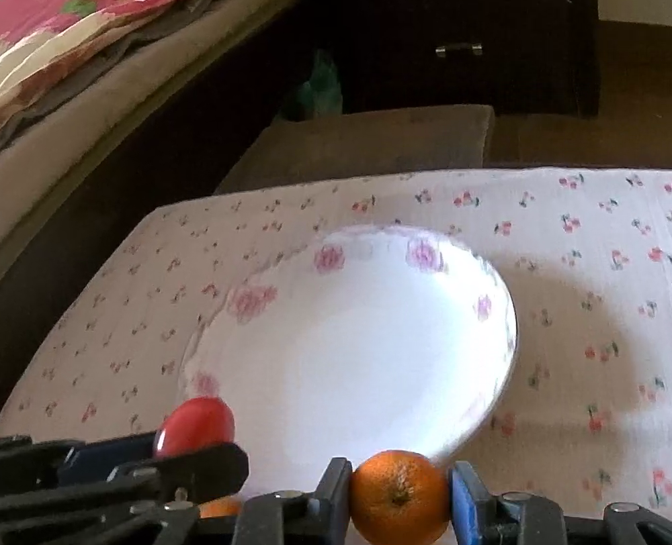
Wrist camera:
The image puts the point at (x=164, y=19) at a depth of 623 mm.
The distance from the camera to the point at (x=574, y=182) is 341 mm.
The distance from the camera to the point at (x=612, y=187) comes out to 329 mm.
